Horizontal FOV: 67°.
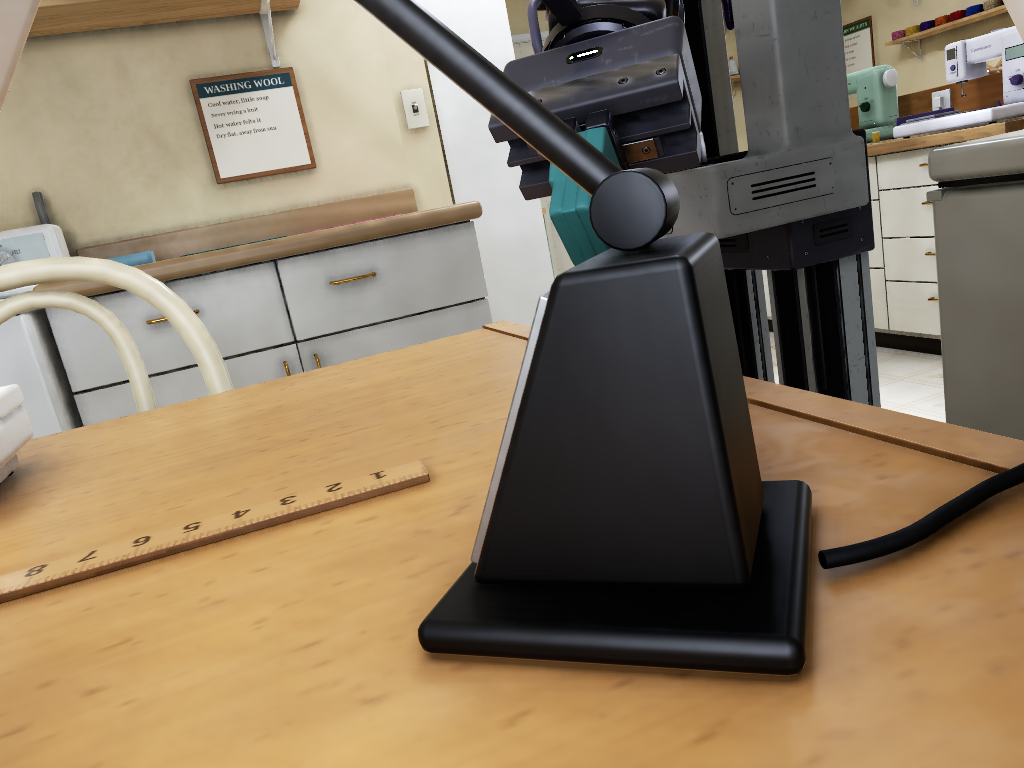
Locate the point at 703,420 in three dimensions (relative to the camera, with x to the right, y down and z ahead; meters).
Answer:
(0.055, 0.010, 0.220)

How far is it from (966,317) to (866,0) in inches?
244.68

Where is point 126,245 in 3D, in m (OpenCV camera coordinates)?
(-1.079, -0.387, 2.156)

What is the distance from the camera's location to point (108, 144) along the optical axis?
6.959 feet

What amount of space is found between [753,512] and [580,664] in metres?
0.076

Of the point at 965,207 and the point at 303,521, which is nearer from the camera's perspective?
the point at 303,521

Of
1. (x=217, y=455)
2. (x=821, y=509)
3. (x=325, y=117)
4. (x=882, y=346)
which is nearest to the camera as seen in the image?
(x=821, y=509)

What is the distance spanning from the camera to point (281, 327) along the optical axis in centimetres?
175.5

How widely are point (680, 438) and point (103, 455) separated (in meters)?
0.562

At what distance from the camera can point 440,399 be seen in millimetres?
599

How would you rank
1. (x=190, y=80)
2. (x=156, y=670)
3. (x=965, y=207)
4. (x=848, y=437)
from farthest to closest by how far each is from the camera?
(x=190, y=80) > (x=965, y=207) > (x=848, y=437) > (x=156, y=670)

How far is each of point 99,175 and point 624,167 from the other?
7.107ft

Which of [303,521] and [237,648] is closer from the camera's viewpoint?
[237,648]

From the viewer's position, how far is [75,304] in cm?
89.0

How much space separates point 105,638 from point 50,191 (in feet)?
7.151

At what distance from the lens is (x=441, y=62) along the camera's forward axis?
0.246 metres

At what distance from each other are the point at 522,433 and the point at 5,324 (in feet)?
5.166

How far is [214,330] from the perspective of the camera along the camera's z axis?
5.600ft

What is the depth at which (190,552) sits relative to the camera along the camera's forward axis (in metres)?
0.383

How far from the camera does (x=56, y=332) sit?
1.602 metres

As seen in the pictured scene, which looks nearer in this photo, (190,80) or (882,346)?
(190,80)

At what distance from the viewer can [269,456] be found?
1.743 feet

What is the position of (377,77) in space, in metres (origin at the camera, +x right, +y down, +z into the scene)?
(-0.408, -0.929, 2.337)
